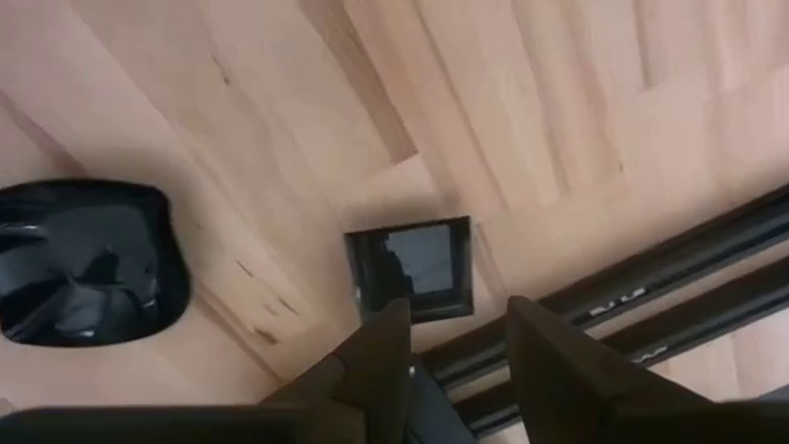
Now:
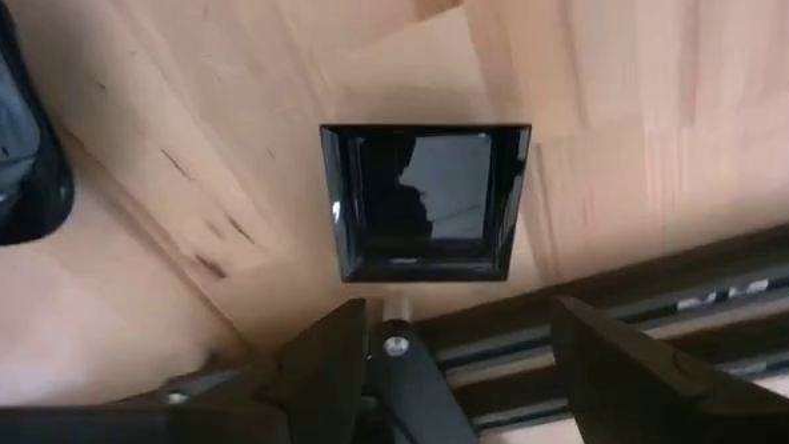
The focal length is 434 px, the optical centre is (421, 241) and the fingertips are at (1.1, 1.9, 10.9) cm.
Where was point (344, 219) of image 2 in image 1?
[362, 289]
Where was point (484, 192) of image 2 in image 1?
[449, 259]
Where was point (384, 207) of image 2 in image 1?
[387, 278]
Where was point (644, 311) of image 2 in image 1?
[571, 320]
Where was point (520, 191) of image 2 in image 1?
[472, 255]
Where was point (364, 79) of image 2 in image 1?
[365, 202]
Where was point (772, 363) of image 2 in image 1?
[671, 344]
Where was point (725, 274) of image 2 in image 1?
[616, 287]
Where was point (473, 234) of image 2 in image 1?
[447, 285]
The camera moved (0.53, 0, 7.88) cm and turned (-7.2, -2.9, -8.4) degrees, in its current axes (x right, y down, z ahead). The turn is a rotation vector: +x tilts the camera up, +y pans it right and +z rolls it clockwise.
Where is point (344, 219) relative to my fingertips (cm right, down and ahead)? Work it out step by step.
Same point in image 1: (362, 289)
Lens distortion: small
With the camera's turn undone = (362, 289) rotated by (7.2, 2.9, 8.4) degrees = (382, 227)
Disparity in x = 382 - 344 = 38 px
Pixels from centre = 382 - 421 = -39 px
Depth = (focal length * move right - pixels from centre * move ahead) / disparity = (434 * 0.53 - (-39) * 7.88) / 38 = (230.02 - (-307.32)) / 38 = 537.34 / 38 = 14.1 cm
Right of the camera = (x - centre x) * depth / focal length = (344 - 421) * 14.1 / 434 = -2.5 cm
Down from the camera = (y - centre y) * depth / focal length = (219 - 241) * 14.1 / 434 = -0.7 cm
Offset = (right, down, depth) - fingertips = (-2.5, -0.7, 14.1) - (1.1, 1.9, 10.9) = (-3.6, -2.6, 3.2) cm
Between the fingers? no
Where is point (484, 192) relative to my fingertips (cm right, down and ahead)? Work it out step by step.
Same point in image 1: (449, 259)
Lens distortion: small
With the camera's turn undone = (449, 259) rotated by (7.2, 2.9, 8.4) degrees = (472, 210)
Disparity in y = 210 - 192 = 18 px
Pixels from centre = 210 - 241 = -31 px
Depth = (focal length * move down - pixels from centre * move ahead) / disparity = (434 * 0 - (-31) * 7.88) / 18 = (0 - (-244.28)) / 18 = 244.28 / 18 = 13.6 cm
Right of the camera = (x - centre x) * depth / focal length = (484 - 421) * 13.6 / 434 = 2.0 cm
Down from the camera = (y - centre y) * depth / focal length = (192 - 241) * 13.6 / 434 = -1.5 cm
Offset = (right, down, depth) - fingertips = (2.0, -1.5, 13.6) - (1.1, 1.9, 10.9) = (0.9, -3.4, 2.7) cm
Between the fingers? no
